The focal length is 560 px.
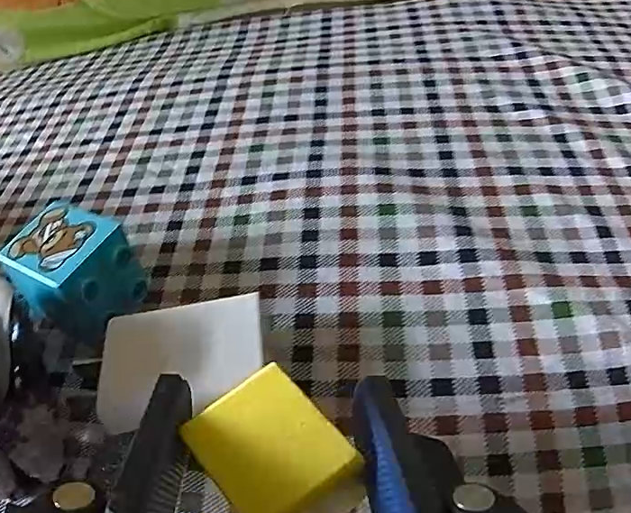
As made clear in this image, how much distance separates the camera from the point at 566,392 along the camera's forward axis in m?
0.144

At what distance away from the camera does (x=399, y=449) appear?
0.091m

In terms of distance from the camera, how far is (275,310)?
7.07 inches

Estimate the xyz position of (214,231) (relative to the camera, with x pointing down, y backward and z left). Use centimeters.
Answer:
(-1.0, -21.0, 3.8)

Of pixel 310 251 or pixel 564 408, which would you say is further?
pixel 310 251

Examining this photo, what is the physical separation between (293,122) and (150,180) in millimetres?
73

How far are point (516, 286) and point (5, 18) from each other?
36.4cm

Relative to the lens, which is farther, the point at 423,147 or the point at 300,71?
the point at 300,71

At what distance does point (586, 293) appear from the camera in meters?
0.166

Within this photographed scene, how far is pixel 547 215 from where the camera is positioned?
0.639ft

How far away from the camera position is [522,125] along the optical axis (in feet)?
0.772

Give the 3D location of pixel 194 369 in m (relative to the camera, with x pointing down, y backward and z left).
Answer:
(0.030, -0.141, 0.032)

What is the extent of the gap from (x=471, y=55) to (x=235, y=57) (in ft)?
0.461

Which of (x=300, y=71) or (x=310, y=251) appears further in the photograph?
(x=300, y=71)

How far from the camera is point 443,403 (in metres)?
0.148

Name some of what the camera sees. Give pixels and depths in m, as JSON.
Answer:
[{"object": "white block", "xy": [189, 348], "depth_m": 0.146}, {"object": "yellow block", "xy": [271, 448], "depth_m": 0.098}]

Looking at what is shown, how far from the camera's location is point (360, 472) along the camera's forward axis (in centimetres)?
9.7

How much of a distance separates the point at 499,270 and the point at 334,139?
0.102 m
